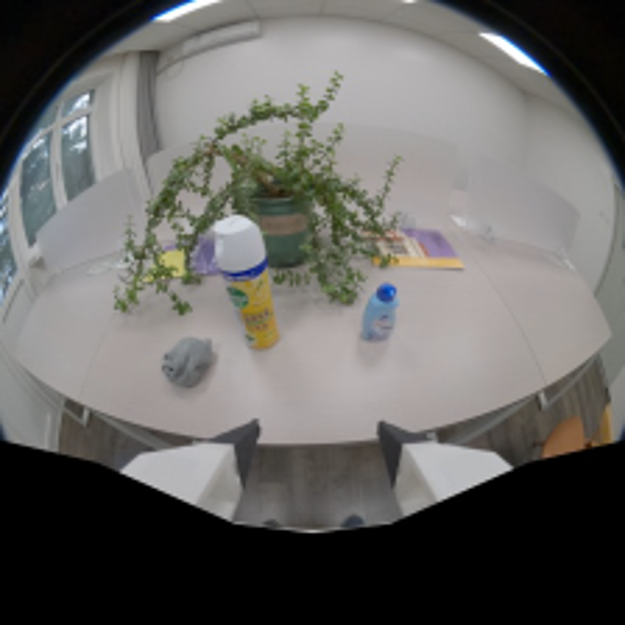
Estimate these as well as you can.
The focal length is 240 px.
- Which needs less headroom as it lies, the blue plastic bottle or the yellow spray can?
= blue plastic bottle
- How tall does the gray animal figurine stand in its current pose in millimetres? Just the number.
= 49
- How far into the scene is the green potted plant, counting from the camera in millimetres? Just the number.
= 431
